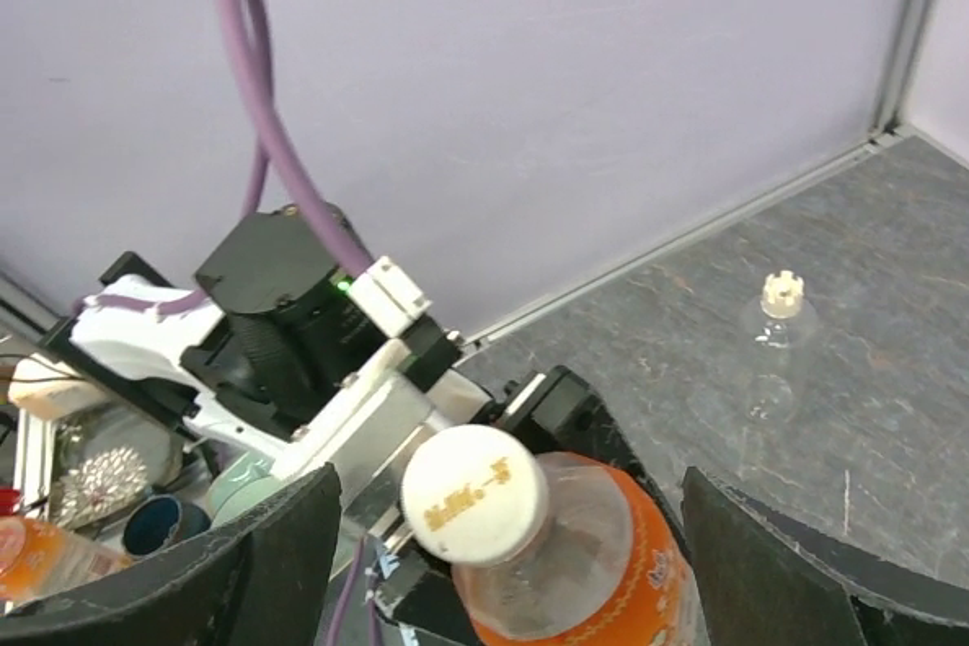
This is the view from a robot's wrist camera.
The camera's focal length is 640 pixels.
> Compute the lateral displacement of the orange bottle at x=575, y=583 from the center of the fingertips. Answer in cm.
Close to 1.5 cm to the right.
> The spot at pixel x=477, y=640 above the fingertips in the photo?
No.
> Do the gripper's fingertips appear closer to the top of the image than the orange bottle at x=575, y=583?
Yes.
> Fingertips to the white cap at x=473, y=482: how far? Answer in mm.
Around 19 mm, I'd say.
